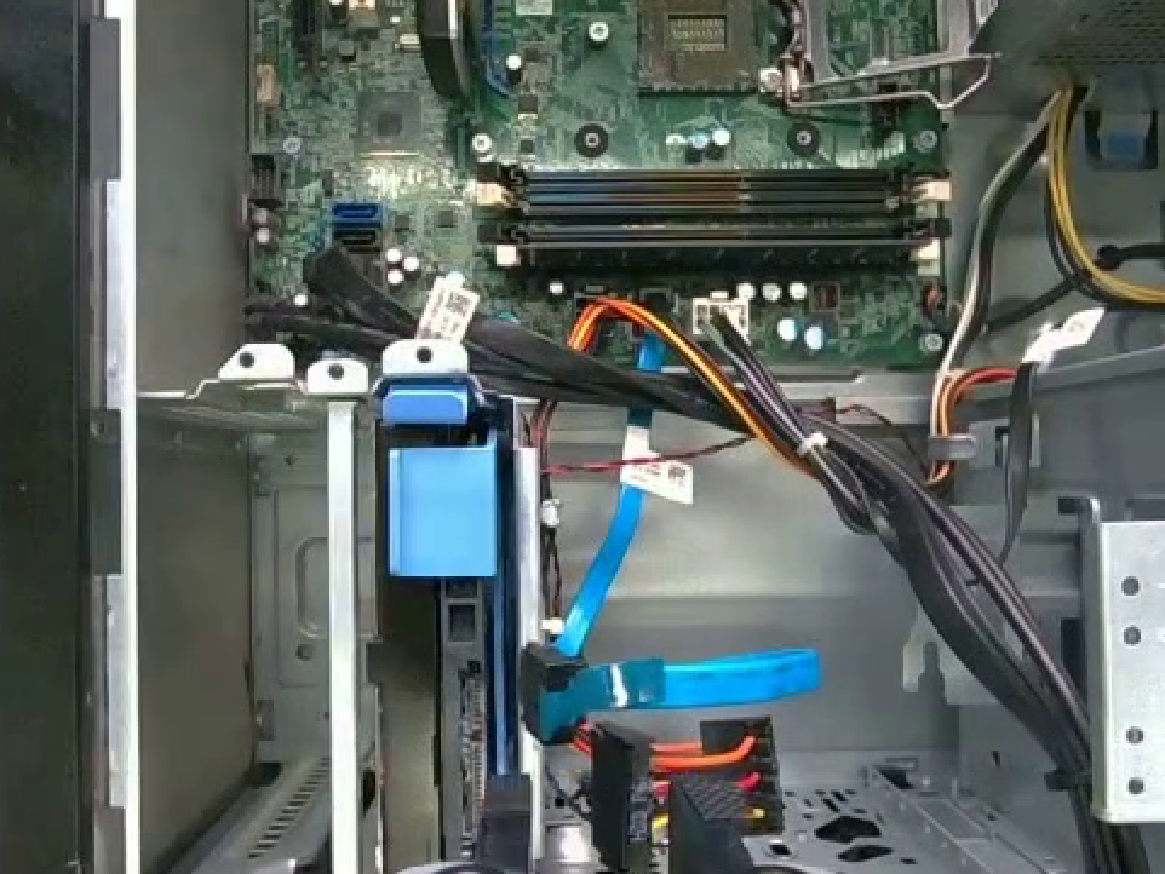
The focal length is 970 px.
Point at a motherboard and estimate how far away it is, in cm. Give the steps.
Position in the image: (558, 83)
Endpoints: (253, 113), (943, 113)
Apparent size = 943 - 253 = 690 px
Real size ≈ 24.5 cm
Depth = focal length × real size / apparent size = 970 × 24.5 / 690 = 34.4 cm
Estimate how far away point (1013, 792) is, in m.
0.301
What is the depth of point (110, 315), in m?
0.185
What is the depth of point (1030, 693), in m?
0.226
